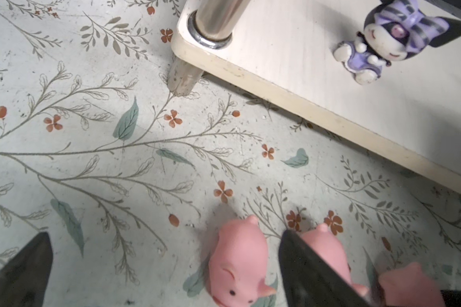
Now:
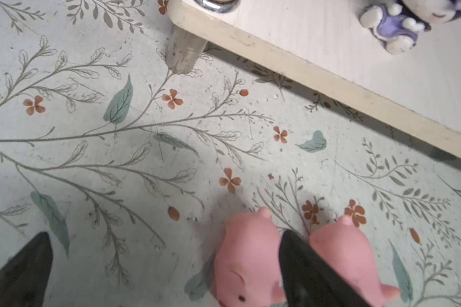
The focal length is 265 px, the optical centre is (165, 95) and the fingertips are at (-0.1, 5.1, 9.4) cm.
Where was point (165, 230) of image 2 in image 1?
[166, 235]
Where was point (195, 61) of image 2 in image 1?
[194, 86]
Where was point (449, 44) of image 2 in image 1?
[410, 74]
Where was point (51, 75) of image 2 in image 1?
[67, 97]
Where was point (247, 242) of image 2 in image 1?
[237, 244]
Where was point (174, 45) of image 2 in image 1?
[175, 72]
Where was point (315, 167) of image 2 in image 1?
[298, 181]
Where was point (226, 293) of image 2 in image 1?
[219, 289]
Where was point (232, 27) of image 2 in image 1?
[225, 61]
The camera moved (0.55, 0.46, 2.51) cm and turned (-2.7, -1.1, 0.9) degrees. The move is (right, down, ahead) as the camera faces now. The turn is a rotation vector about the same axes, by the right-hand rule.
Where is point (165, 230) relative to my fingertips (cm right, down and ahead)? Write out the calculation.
In image 1: (166, 235)
Lens distortion: small, but non-square pixels can throw off triangulation
Estimated depth ≈ 14.8 cm
Right of the camera ≈ 0.0 cm
Down from the camera ≈ 7.1 cm
Offset = (right, down, depth) − fingertips = (0.0, 7.1, 14.8) − (-0.1, 5.1, 9.4) = (0.1, 2.0, 5.4) cm
Between the fingers? no
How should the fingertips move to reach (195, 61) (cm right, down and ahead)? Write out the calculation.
In image 1: (194, 86)
Lens distortion: small, but non-square pixels can throw off triangulation
Estimated depth ≈ 18.6 cm
Right of the camera ≈ 2.2 cm
Down from the camera ≈ -2.2 cm
Offset = (right, down, depth) − fingertips = (2.2, -2.2, 18.6) − (-0.1, 5.1, 9.4) = (2.3, -7.3, 9.2) cm
Between the fingers? no
